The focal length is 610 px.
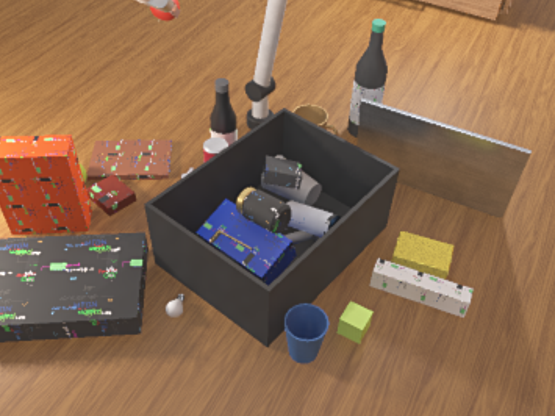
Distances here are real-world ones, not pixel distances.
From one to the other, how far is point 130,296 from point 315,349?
13.75 inches

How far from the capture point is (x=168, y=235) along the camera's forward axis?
44.00 inches

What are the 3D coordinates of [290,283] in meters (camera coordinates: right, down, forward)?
(0.022, 0.130, 1.037)

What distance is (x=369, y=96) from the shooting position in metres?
1.441

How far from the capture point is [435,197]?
1.390 m

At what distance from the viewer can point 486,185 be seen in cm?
128.7

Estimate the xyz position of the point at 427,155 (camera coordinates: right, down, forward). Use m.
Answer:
(0.325, -0.113, 1.303)

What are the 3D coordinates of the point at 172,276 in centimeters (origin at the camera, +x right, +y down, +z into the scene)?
(-20.7, 13.5, 120.8)

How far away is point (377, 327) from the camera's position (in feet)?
3.736

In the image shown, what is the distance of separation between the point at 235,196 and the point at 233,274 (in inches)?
13.27

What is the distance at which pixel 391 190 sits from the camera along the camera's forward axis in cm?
122.5

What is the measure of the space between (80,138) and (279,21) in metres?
0.572

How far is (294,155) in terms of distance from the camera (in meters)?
1.385

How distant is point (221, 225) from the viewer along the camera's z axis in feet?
3.955

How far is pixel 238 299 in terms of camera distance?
3.515ft

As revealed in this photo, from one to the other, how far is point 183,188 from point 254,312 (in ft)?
0.928
